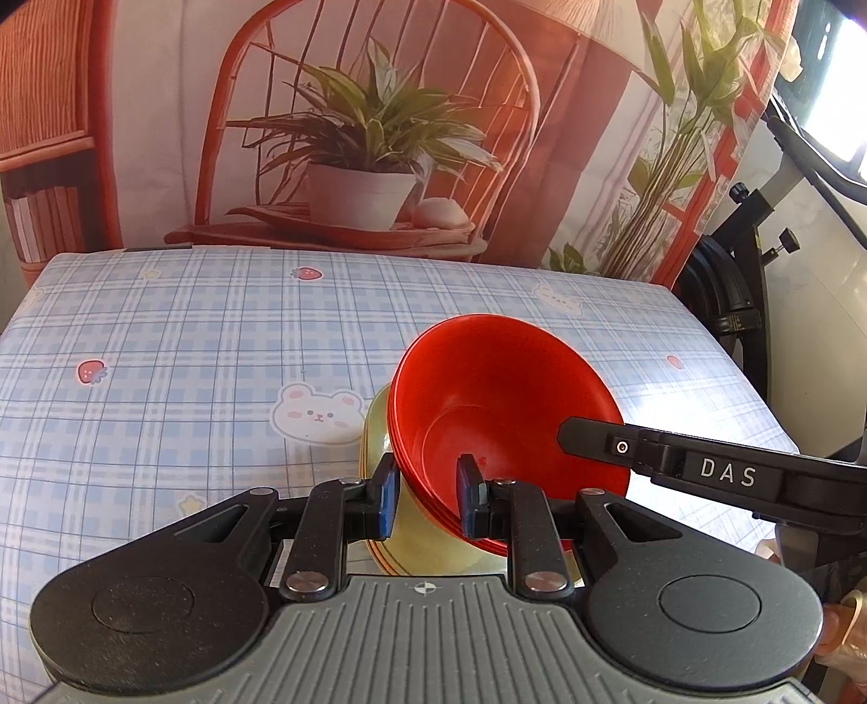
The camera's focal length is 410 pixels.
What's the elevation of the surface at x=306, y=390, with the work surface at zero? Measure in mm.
Relative to the work surface, the height of the surface at x=306, y=390 is 0 millimeters.
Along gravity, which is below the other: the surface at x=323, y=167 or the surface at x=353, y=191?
The one that's lower is the surface at x=353, y=191.
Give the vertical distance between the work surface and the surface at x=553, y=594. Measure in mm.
Relative to the work surface, the height of the surface at x=553, y=594 is 173 millimeters.
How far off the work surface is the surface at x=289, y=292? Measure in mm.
Relative to the work surface, the height of the surface at x=289, y=292 is 0 millimeters.
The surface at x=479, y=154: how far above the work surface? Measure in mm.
The surface at x=479, y=154 is 112 millimeters above the work surface.
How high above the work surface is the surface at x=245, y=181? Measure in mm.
The surface at x=245, y=181 is 43 millimeters above the work surface.
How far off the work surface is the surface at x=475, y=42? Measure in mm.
Measured up from the work surface, the surface at x=475, y=42 is at 261 millimeters.
